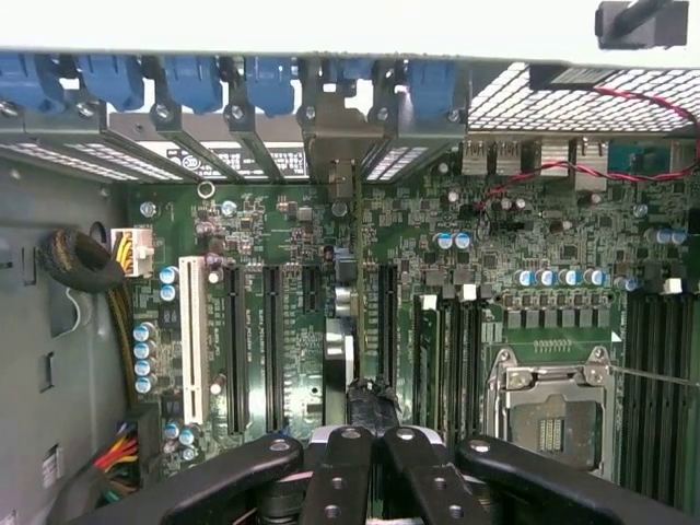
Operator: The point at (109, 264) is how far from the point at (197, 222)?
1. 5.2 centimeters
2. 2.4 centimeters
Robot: 1.
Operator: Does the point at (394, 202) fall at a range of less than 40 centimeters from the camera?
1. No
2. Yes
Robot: 2.
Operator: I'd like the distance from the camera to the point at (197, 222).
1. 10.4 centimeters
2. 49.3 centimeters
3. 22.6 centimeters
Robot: 3.
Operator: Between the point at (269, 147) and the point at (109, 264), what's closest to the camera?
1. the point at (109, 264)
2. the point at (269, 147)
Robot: 2.
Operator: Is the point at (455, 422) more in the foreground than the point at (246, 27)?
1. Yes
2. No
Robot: 2.
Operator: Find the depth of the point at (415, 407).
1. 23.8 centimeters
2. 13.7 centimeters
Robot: 1.
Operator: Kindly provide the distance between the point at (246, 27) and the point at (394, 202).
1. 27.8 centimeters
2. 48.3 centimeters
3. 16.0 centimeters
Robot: 3.
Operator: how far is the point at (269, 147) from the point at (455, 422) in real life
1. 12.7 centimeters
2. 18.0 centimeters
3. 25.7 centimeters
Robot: 2.
